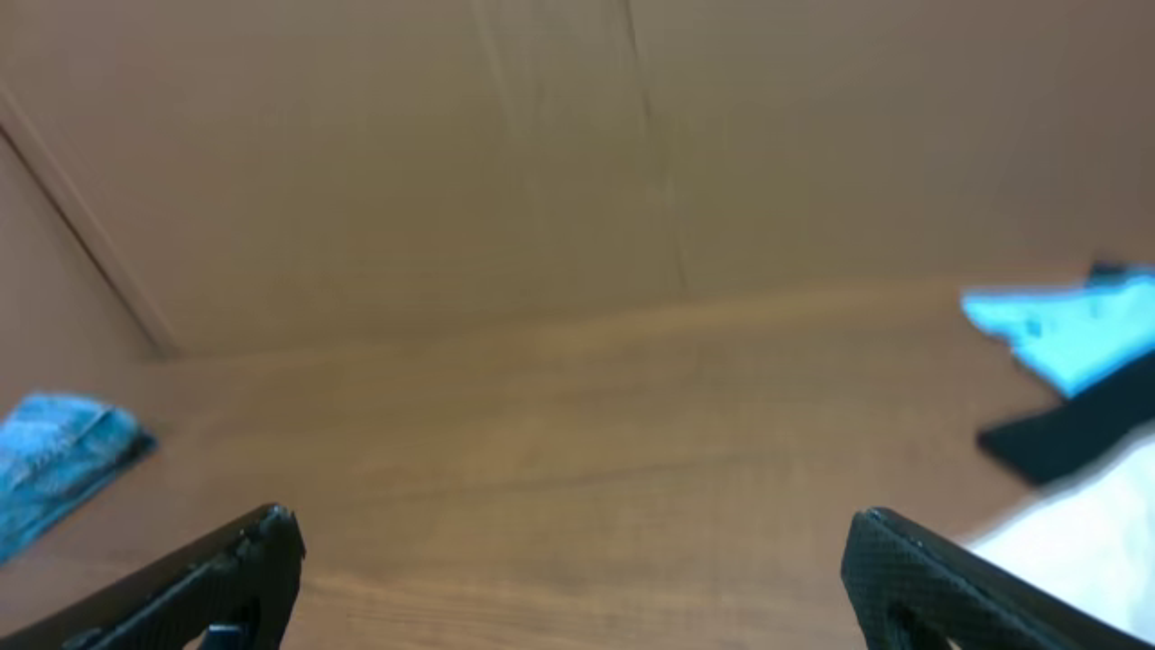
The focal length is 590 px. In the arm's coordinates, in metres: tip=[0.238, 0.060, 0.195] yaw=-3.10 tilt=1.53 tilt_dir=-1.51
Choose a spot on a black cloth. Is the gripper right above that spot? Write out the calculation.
Black cloth: at (1056, 441)
Spot straight below the gripper: below the picture
Error right in the picture ≈ 0.235 m
Error up in the picture ≈ 0.203 m
Picture right, in the arm's axes = (cos(yaw), sin(yaw)) = (cos(-3.10), sin(-3.10)) = (-0.999, -0.042)
Picture up, in the arm's axes = (-sin(yaw), cos(yaw)) = (0.042, -0.999)
Move = error right * picture right + error up * picture up = 0.235 * (-0.999, -0.042) + 0.203 * (0.042, -0.999) = (-0.226, -0.213) m
New position = tip + move = (0.238, 0.060) + (-0.226, -0.213) = (0.012, -0.153) m
Length of the move = sqrt((-0.226)^2 + (-0.213)^2) = 0.311 m
Lined up (within 0.02 m)? 0.311 >= 0.02, so no
